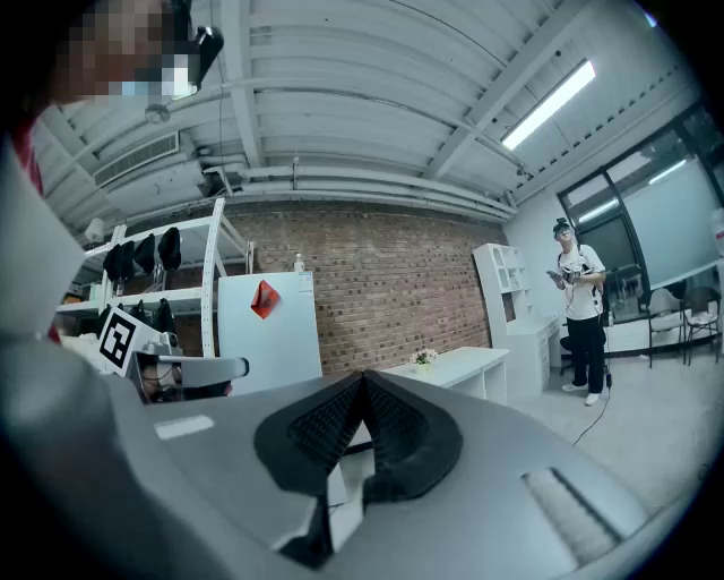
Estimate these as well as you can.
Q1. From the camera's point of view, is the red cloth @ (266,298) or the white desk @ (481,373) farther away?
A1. the white desk

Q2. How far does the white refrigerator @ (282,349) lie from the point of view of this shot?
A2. 29.9 inches

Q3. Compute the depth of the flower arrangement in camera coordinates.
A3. 46.7 inches

